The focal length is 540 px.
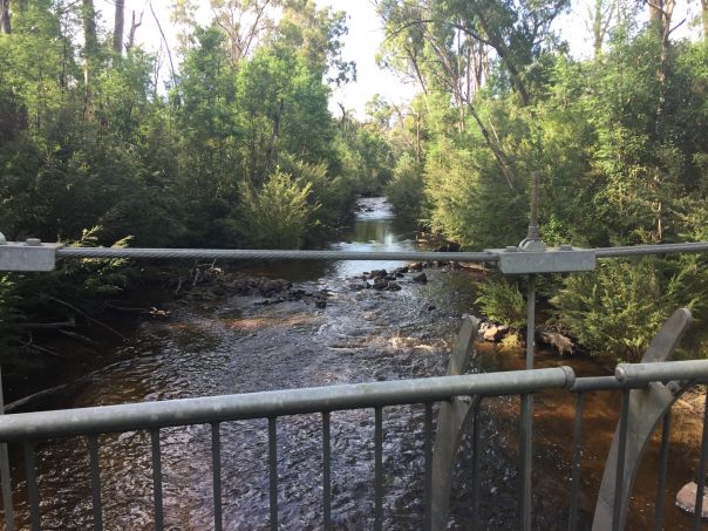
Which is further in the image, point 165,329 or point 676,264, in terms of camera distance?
point 165,329

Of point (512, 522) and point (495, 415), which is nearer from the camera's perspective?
point (512, 522)

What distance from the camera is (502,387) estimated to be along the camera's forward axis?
1.67 meters

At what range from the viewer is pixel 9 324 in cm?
778

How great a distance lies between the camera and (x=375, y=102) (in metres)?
59.2

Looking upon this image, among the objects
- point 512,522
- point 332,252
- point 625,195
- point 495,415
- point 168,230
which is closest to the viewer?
point 332,252

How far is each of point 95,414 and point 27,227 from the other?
10.5 meters

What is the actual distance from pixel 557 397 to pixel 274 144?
1973 centimetres

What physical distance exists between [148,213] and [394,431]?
9.94 meters

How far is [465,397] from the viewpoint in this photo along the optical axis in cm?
200

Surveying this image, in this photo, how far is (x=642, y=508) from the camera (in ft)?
18.0

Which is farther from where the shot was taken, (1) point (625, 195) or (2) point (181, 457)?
(1) point (625, 195)

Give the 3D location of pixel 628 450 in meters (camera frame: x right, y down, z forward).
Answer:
(1.09, 0.73, 2.16)

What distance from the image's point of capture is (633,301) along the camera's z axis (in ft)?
27.7

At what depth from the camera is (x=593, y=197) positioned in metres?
10.5

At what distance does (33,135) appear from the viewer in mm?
11469

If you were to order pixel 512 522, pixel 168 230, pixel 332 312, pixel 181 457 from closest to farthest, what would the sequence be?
pixel 512 522 → pixel 181 457 → pixel 332 312 → pixel 168 230

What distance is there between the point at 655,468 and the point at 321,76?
4518cm

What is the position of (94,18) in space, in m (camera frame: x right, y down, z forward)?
(-9.15, -8.71, 19.19)

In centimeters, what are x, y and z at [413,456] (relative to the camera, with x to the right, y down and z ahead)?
(71, 230, 656)

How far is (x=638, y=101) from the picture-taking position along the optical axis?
9.95 meters

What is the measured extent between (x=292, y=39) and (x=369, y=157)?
16.6 meters

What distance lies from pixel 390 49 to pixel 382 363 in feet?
96.4
